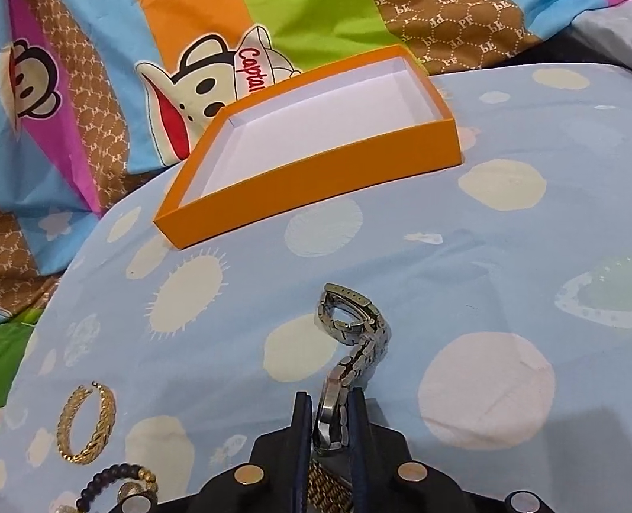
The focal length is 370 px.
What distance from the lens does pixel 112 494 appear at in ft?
0.458

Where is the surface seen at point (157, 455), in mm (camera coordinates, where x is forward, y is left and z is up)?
(145, 78, -93)

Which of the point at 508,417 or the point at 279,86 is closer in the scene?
the point at 508,417

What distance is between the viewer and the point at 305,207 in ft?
0.754

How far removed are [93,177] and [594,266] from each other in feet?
2.124

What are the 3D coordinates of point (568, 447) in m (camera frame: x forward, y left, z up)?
(0.083, -0.080, -0.056)

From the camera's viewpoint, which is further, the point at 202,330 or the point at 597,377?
the point at 202,330

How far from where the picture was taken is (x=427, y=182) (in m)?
0.199

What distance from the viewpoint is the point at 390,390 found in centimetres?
12.4

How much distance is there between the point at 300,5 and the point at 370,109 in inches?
8.65

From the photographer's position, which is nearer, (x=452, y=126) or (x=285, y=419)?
(x=285, y=419)

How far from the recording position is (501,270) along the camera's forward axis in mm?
140

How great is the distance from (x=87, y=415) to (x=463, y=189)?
0.265 metres

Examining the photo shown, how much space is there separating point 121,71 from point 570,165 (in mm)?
551

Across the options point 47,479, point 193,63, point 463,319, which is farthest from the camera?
point 193,63

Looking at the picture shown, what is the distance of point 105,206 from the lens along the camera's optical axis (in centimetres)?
53.6

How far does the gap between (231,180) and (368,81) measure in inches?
6.87

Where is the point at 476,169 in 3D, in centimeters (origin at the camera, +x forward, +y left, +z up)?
(19.1, -8.9, 5.2)

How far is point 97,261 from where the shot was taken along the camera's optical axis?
0.339 meters

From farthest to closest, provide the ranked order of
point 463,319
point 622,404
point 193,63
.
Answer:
point 193,63, point 463,319, point 622,404

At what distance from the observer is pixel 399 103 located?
282 millimetres

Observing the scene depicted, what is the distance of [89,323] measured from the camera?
26.2cm

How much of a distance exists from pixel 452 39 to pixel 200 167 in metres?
0.306
